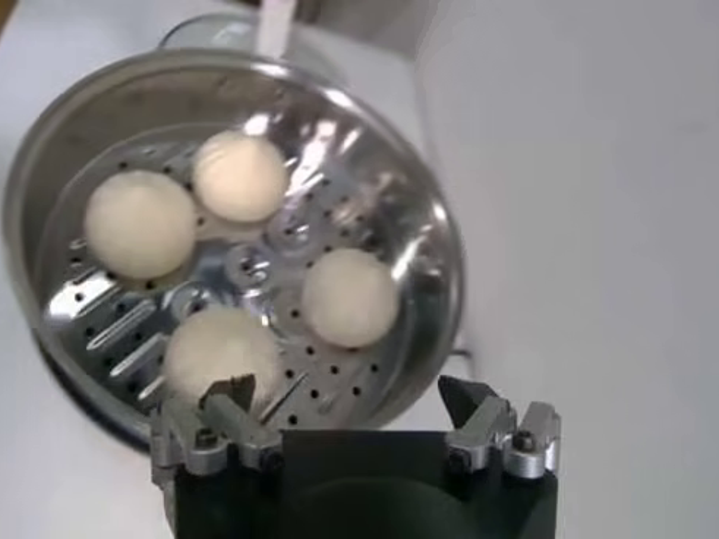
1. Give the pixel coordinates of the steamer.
(426, 236)
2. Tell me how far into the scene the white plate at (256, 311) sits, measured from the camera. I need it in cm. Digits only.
No white plate visible
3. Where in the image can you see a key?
Not visible
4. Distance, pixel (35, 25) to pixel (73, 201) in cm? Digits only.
44.8
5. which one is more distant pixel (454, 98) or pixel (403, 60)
pixel (403, 60)
